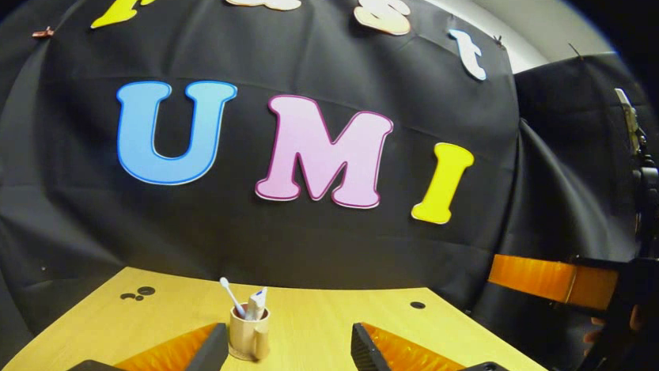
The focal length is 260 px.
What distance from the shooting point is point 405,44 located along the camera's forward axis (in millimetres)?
699

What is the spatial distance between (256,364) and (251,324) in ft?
0.342

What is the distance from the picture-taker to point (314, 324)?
0.525 meters

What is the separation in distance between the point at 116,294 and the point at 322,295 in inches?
23.58

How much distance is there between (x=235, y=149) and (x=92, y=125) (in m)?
0.458

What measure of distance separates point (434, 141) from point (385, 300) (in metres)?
0.600

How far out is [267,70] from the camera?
2.011 ft

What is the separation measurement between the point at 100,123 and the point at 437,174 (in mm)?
1038

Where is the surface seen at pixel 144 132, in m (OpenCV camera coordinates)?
(-0.477, -0.181, 0.530)

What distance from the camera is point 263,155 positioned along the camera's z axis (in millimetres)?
645

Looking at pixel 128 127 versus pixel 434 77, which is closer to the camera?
pixel 128 127

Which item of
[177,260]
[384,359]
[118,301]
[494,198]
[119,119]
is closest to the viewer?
[384,359]

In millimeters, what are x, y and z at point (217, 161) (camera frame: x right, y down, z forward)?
(-287, -77, 615)

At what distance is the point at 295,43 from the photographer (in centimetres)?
62.0

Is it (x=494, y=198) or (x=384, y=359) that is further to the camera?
(x=494, y=198)

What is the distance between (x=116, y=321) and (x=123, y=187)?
416 mm

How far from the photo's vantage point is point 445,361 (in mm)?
85

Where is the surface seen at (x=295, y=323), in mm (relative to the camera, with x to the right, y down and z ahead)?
(-73, 373, 516)

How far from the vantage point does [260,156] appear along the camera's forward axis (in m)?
0.643

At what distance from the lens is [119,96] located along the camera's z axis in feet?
1.589

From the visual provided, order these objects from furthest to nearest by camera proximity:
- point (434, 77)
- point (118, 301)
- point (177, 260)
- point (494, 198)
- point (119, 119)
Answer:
point (494, 198)
point (434, 77)
point (177, 260)
point (119, 119)
point (118, 301)

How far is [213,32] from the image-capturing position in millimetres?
547
